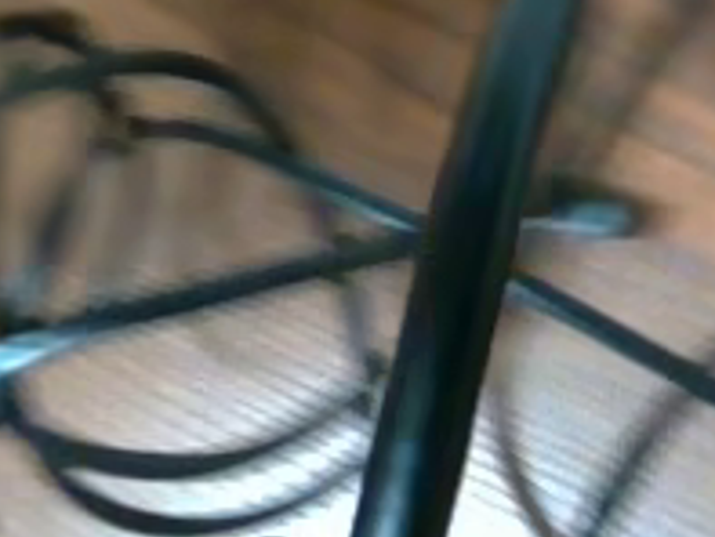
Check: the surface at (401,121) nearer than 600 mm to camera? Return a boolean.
true
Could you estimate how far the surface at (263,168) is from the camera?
roughly 30.2 cm
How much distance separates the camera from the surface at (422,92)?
roughly 28.8 cm
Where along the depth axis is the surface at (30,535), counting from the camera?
roughly 32.5 cm
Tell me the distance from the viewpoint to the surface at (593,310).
roughly 27.2 cm
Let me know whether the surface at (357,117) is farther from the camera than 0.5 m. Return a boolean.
false
